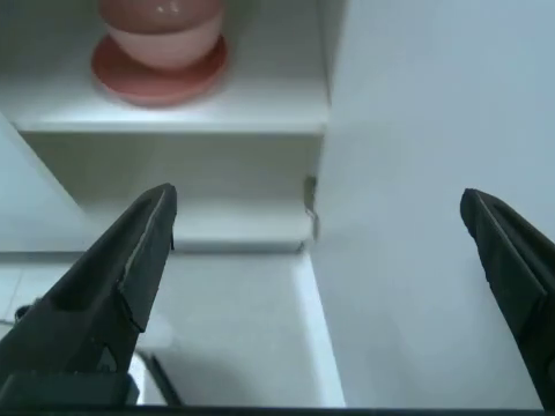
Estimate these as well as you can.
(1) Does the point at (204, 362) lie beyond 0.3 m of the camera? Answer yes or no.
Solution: yes
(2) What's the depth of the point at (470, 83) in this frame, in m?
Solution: around 0.194 m
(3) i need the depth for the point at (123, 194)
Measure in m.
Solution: around 0.741 m
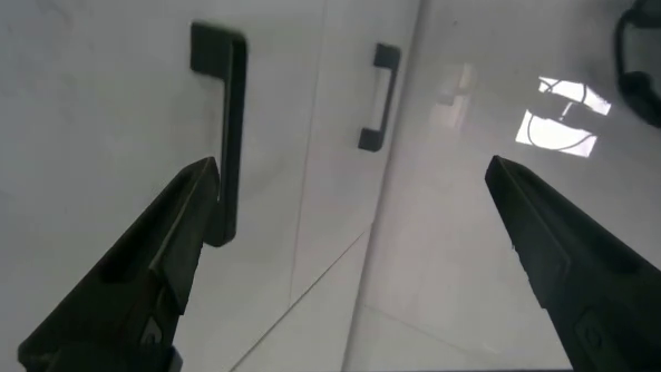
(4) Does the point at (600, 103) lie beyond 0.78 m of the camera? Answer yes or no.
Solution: no
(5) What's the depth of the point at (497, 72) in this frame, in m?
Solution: around 0.523 m
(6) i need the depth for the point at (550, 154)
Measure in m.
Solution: around 0.512 m
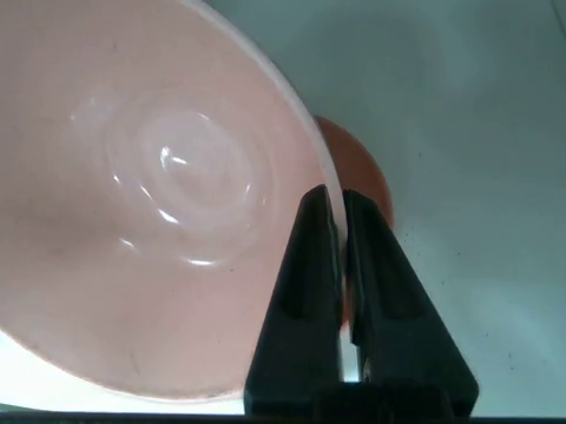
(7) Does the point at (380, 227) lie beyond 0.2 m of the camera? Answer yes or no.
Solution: no
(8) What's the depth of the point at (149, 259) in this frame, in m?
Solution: around 0.181 m
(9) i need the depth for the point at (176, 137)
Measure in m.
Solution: around 0.162 m
